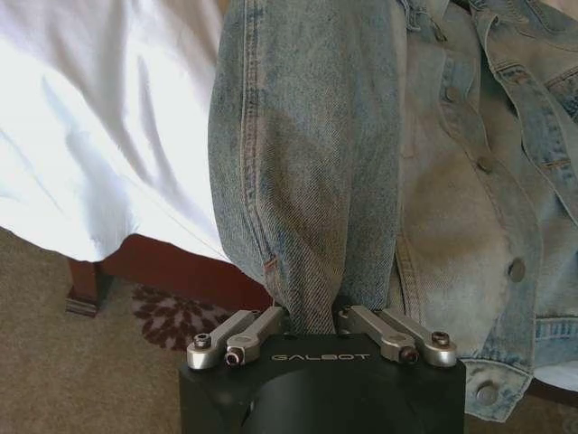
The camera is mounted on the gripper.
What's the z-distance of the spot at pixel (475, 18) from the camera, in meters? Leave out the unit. 0.486
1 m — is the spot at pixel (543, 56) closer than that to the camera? yes
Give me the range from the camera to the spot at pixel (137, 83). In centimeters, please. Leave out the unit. 26.0
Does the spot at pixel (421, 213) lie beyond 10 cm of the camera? yes
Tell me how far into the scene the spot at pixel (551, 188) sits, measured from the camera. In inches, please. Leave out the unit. 15.8
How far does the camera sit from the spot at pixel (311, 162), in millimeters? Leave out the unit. 215
